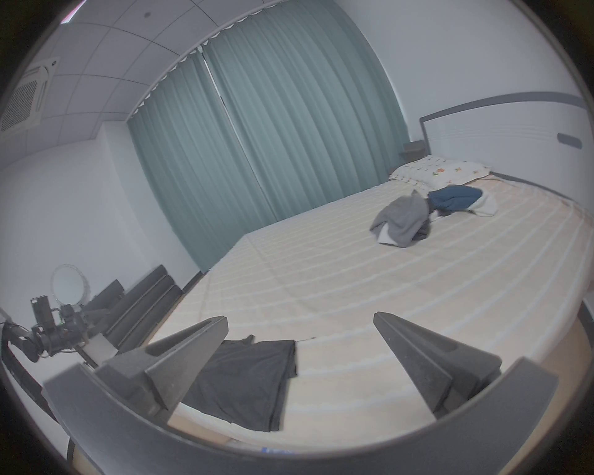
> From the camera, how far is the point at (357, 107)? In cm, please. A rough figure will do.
~125 cm
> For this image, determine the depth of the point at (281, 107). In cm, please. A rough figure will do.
~132 cm
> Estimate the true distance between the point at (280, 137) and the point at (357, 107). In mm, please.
~838 mm
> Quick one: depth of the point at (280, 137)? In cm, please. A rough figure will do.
~146 cm
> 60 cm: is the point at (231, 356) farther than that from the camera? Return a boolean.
false
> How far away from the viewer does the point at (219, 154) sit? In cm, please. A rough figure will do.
~158 cm
